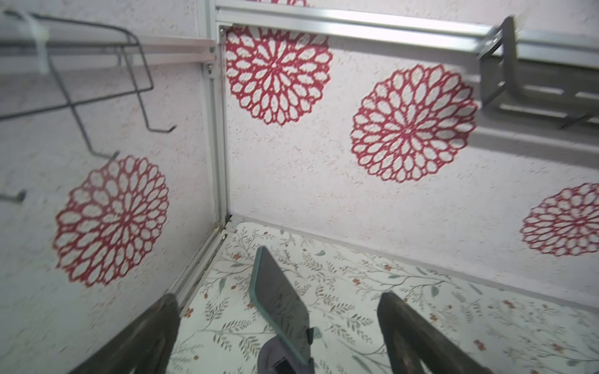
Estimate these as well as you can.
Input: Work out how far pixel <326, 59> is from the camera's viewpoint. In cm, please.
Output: 37 cm
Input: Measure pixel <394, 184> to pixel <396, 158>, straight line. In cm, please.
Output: 6 cm
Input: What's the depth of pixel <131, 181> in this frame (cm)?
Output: 30 cm
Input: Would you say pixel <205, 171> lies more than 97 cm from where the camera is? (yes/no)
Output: No
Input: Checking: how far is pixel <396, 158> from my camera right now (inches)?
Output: 17 in
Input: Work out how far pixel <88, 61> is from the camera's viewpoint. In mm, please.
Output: 184 mm
